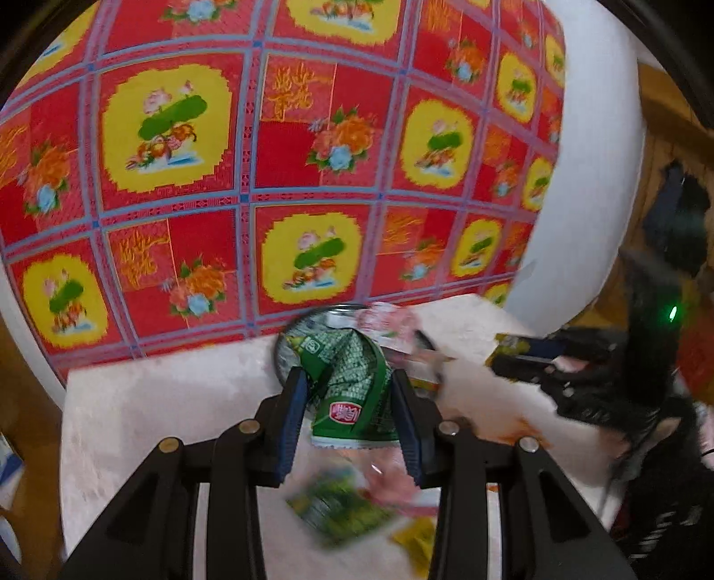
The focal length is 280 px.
Give me the range from the camera to pixel (133, 234).
a. 184 millimetres
b. 88 millimetres
c. 42 millimetres
a
distance pixel (318, 428) and pixel (133, 234)
a. 228 millimetres
b. 57 millimetres
c. 456 millimetres
d. 114 millimetres
a
Which is farther away in this picture, pixel (441, 117) or pixel (371, 478)?
a. pixel (441, 117)
b. pixel (371, 478)
a
In terms of depth, which comes first from the camera: pixel (237, 370) or pixel (411, 209)?
a. pixel (237, 370)
b. pixel (411, 209)
a
Find the depth of pixel (509, 301).
a. 1049 millimetres
b. 364 millimetres
c. 618 millimetres
c
What depth would a depth sensor at the camera report for pixel (318, 428)?
a. 315 millimetres
b. 55 millimetres
c. 98 millimetres
d. 176 millimetres
c
